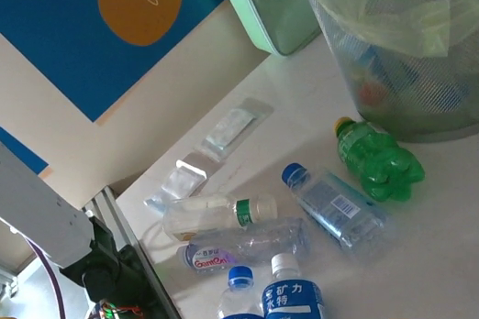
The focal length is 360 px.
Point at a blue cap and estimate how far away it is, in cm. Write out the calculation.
Position in the image: (239, 274)
Opposite edges: (228, 276), (252, 276)
Apparent size = 252 - 228 = 24 px
Real size ~ 2.9 cm
Distance from the camera = focal length * real size / apparent size = 360 * 2.9 / 24 = 43.5 cm
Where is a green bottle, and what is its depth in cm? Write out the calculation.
Position in the image: (384, 167)
Opposite edges: (356, 176), (393, 139)
Apparent size = sqrt((393 - 356)**2 + (176 - 139)**2) = 52 px
Real size ~ 5.9 cm
Distance from the camera = focal length * real size / apparent size = 360 * 5.9 / 52 = 40.8 cm
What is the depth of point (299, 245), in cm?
42.5
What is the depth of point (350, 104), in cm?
54.7
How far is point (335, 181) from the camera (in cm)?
42.0
